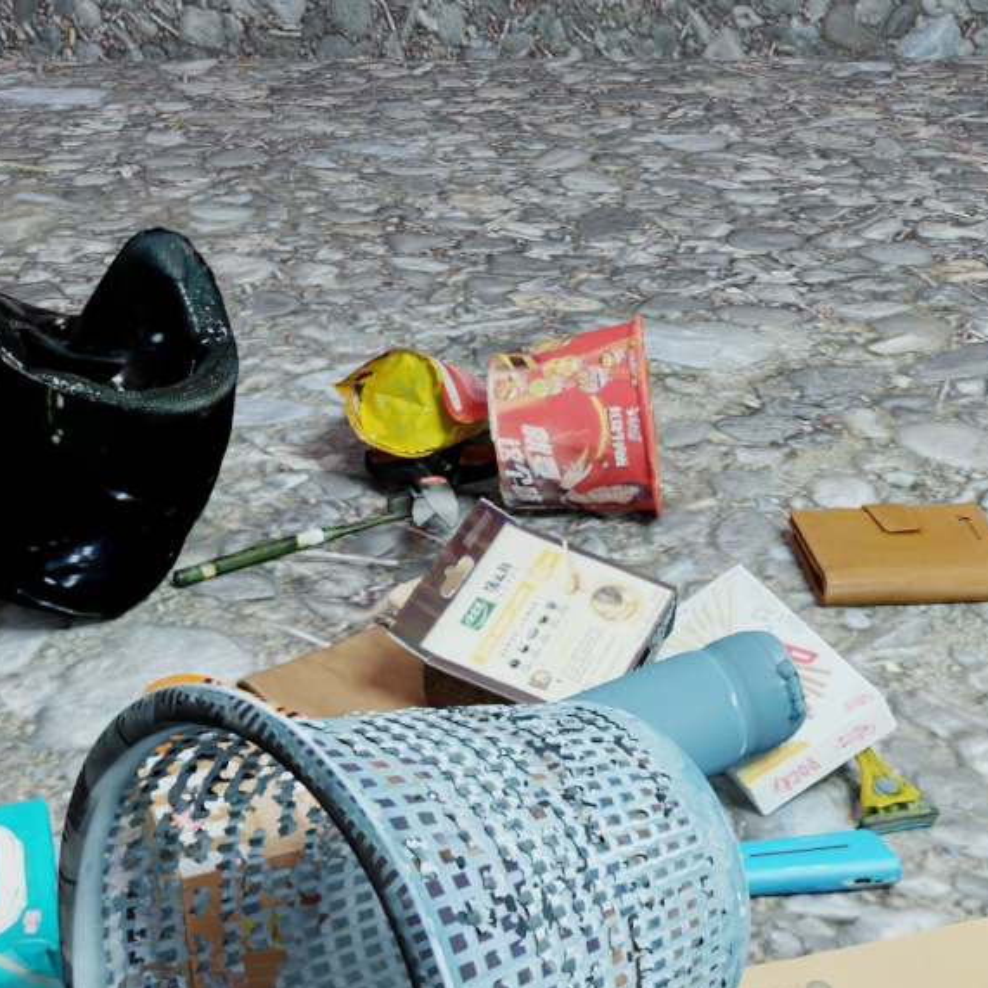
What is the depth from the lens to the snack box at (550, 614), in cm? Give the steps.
Edge pixels: (396, 614), (674, 612)
Real size parallel to the image plane ≈ 15.2 cm
Size in the image = sqrt((674 - 396)^2 + (614 - 612)^2) = 278 px
Focal length ≈ 1590 px
Depth = focal length * real size / size in the image = 1590 * 15.2 / 278 = 86.9 cm
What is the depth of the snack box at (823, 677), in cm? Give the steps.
Edge pixels: (707, 584), (832, 772)
Real size parallel to the image plane ≈ 12.3 cm
Size in the image = sqrt((832 - 707)^2 + (772 - 584)^2) = 226 px
Depth = focal length * real size / size in the image = 1590 * 12.3 / 226 = 86.5 cm
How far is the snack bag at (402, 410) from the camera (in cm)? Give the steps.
Edge pixels: (336, 390), (487, 390)
Real size parallel to the image plane ≈ 11.3 cm
Size in the image = 487 - 336 = 151 px
Depth = focal length * real size / size in the image = 1590 * 11.3 / 151 = 119.0 cm
